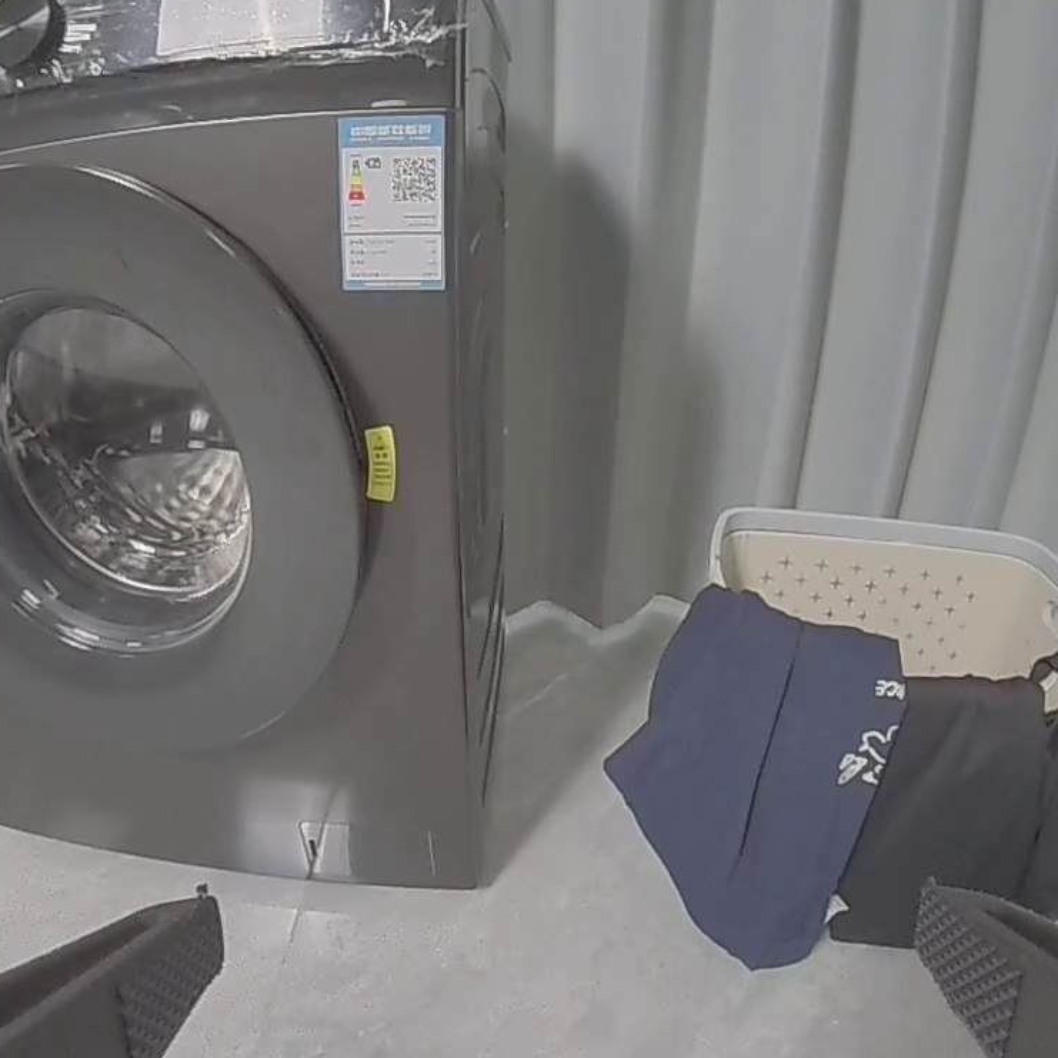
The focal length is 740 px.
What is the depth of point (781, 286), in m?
0.963
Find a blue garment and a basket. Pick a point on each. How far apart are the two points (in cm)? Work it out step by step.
Blue garment: pixel (750, 774), depth ≈ 56.4 cm
Basket: pixel (970, 606), depth ≈ 77.6 cm
Difference across the image ≈ 33.4 cm
Depth difference = 77.6 − 56.4 = 21.2 cm
Distance = √(difference across the image² + depth difference²) = √(33.4² + 21.2²) = 39.6 cm
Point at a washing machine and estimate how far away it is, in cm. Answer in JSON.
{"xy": [150, 233], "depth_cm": 40.7}
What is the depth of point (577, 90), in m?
0.892
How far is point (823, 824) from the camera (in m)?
0.565
